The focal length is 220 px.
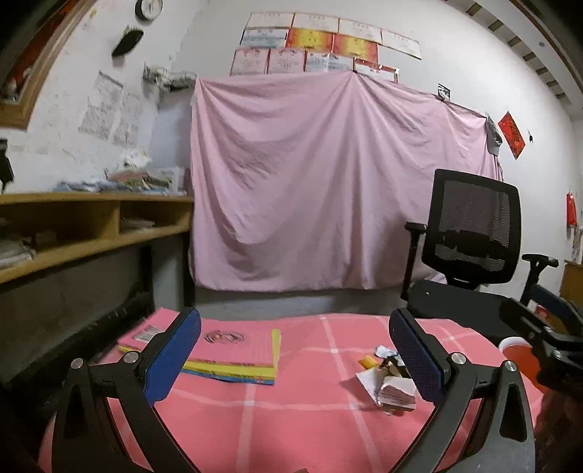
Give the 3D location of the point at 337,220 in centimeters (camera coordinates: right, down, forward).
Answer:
(20.9, -11.9, 102.4)

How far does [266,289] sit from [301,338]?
778 mm

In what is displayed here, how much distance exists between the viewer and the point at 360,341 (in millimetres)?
308

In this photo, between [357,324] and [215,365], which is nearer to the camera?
[215,365]

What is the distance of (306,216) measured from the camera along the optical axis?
103.2cm

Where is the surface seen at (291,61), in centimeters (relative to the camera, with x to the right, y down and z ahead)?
(-0.8, -101.6, 92.2)

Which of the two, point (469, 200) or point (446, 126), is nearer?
point (469, 200)

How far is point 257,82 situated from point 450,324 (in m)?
1.26

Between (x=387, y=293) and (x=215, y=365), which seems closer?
(x=215, y=365)

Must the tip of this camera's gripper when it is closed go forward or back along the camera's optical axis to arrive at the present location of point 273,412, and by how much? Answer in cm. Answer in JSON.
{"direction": "forward", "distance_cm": 4.0}

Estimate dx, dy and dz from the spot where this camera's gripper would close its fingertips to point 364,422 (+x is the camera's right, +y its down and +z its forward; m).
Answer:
(0.070, 0.136, 0.027)

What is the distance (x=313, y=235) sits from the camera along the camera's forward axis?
104.6 centimetres

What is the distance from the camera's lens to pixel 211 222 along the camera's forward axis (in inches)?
39.46

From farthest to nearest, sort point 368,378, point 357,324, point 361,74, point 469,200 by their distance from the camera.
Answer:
point 361,74, point 469,200, point 357,324, point 368,378

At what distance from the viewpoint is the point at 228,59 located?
2.997ft

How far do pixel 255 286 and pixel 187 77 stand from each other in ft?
3.87

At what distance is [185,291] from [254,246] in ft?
1.51

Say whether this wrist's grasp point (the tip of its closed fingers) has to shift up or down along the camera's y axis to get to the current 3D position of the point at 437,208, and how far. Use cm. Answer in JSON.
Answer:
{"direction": "up", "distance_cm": 19.2}

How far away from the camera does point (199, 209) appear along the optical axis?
3.177 ft

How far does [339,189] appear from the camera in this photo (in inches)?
39.78

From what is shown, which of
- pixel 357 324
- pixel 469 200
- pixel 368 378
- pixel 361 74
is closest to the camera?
pixel 368 378

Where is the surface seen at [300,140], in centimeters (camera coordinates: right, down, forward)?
(3.7, -50.1, 98.0)

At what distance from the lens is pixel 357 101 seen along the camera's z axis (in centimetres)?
94.5

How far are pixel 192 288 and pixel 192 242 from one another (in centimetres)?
26.6

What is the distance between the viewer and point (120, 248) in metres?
0.53

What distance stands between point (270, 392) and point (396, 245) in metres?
1.01

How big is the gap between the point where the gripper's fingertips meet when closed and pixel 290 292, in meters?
1.01
